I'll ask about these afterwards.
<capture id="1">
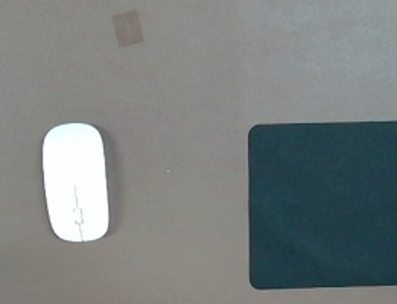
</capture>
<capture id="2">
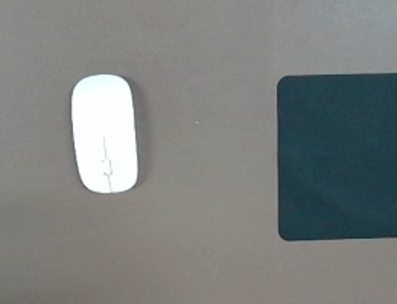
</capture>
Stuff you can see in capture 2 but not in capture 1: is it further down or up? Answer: down
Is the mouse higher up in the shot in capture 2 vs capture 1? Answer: yes
